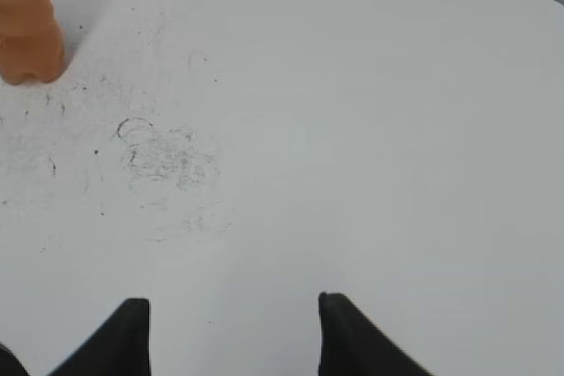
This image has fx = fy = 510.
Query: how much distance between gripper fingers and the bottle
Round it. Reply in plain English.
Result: The gap from the gripper tips to the bottle is around 36cm.
